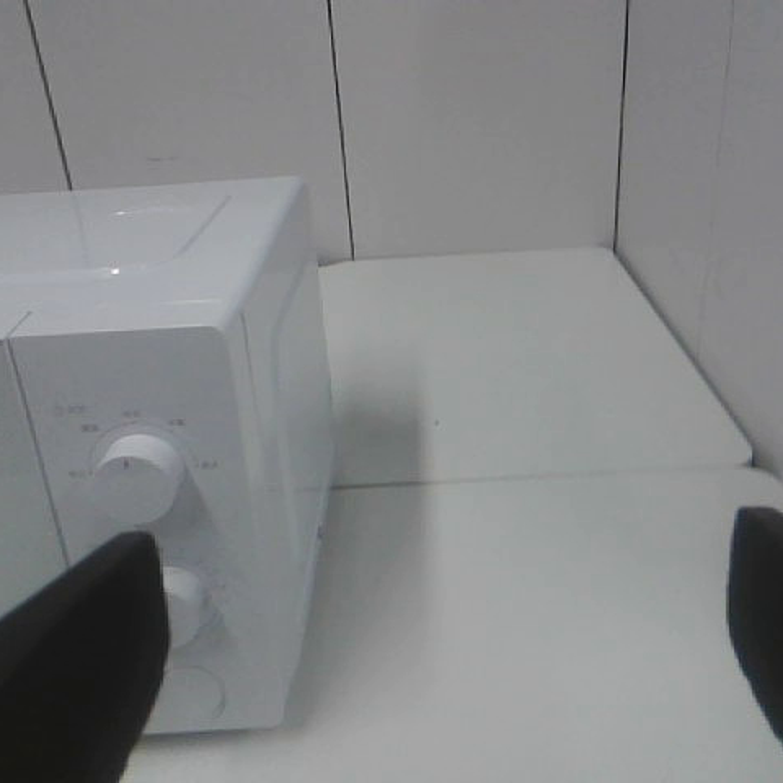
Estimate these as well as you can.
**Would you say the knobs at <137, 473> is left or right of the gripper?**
I'd say left.

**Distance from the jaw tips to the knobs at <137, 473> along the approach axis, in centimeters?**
About 15.4 centimeters, forward only.

